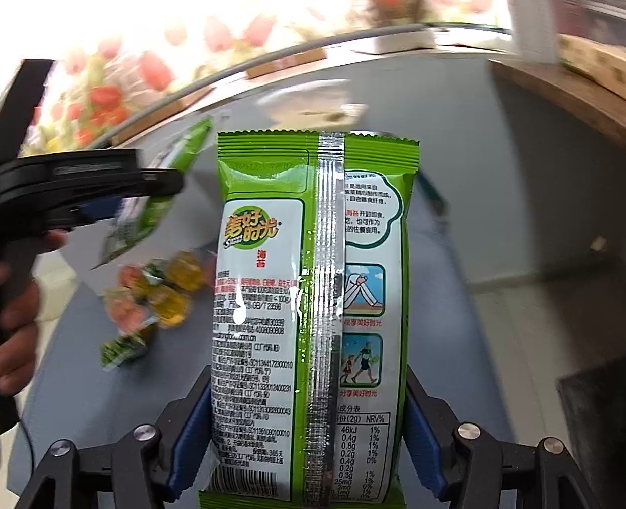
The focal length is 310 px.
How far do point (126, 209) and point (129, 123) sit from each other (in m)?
0.504

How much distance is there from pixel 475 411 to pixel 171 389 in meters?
0.246

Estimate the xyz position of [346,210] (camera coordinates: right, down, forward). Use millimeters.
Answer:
(11, -14, 101)

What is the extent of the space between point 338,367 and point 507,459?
59 millimetres

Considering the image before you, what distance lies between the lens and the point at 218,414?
84 mm

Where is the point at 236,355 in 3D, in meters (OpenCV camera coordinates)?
(-0.024, 0.031, 0.089)

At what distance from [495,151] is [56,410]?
0.923 m

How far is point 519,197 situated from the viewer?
670 mm

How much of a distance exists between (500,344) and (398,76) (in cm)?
75.0

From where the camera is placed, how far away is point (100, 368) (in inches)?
10.86

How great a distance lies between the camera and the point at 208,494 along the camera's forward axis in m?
0.077

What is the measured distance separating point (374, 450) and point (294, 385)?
0.110ft

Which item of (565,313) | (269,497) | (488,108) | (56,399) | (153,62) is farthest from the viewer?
(565,313)

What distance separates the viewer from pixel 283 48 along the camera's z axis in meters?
0.500

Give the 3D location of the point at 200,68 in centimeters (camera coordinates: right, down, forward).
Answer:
(-21.5, -37.5, 50.3)

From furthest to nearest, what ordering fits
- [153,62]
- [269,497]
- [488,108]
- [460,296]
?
[488,108], [153,62], [460,296], [269,497]

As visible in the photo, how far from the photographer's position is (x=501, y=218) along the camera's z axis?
717mm

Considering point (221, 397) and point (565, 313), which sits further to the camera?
point (565, 313)

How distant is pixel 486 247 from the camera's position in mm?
783

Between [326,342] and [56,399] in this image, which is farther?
[56,399]

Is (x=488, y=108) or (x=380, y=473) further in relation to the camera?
(x=488, y=108)

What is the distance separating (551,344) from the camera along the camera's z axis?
69.4cm

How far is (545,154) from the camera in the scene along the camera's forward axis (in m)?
0.582
